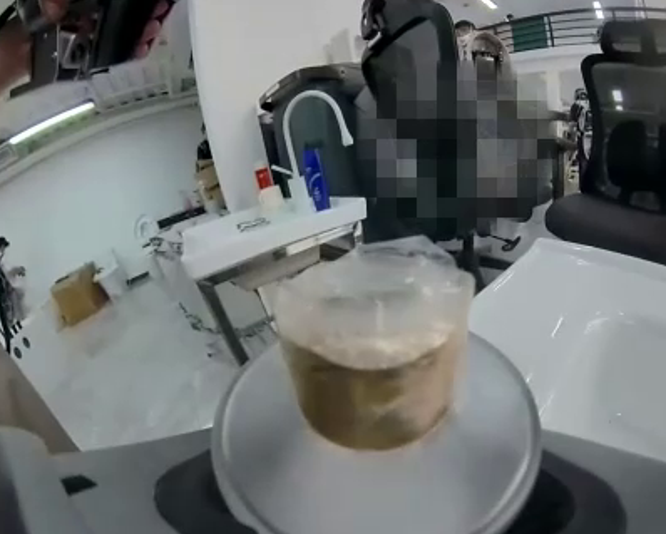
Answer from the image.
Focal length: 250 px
| lens-to-point at column 253, row 189 distance | 1379 millimetres |
| lens-to-point at column 484, row 267 distance | 1048 millimetres |
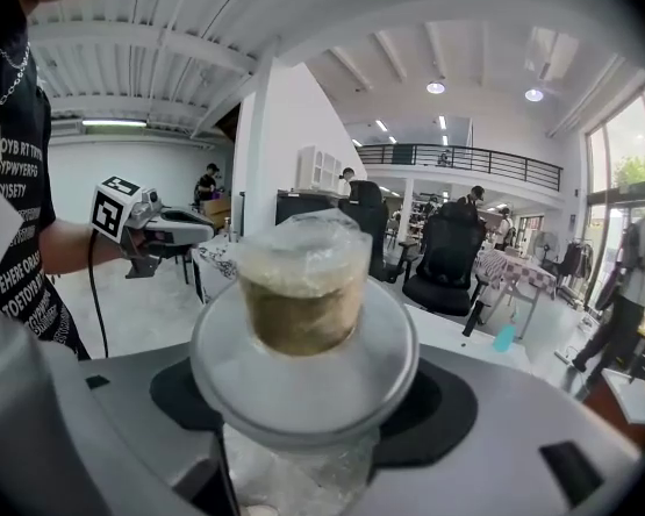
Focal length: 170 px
| lens-to-point at column 274, row 221 distance | 1734 millimetres |
| lens-to-point at column 339, row 151 distance | 3509 millimetres |
